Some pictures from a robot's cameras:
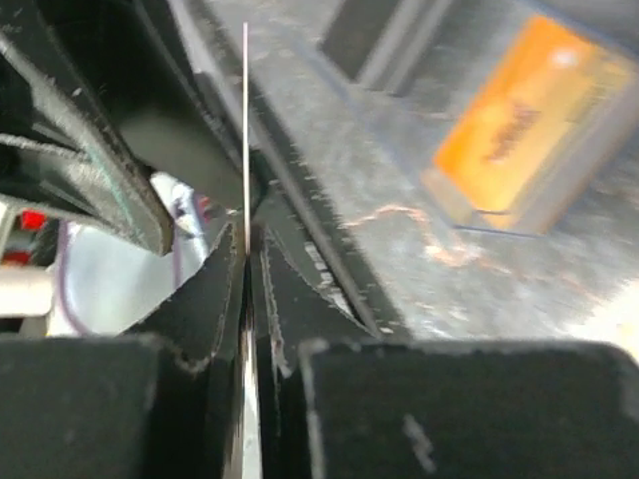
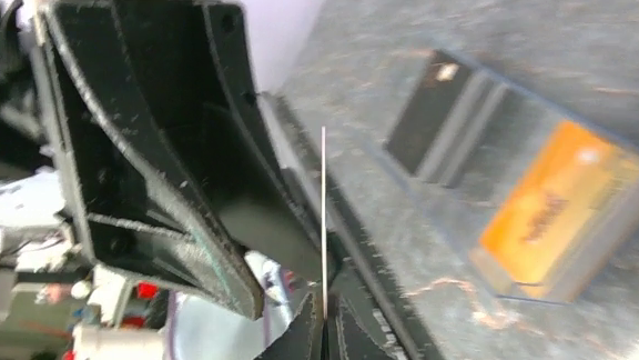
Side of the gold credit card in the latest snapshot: right.
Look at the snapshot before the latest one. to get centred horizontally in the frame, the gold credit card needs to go left.
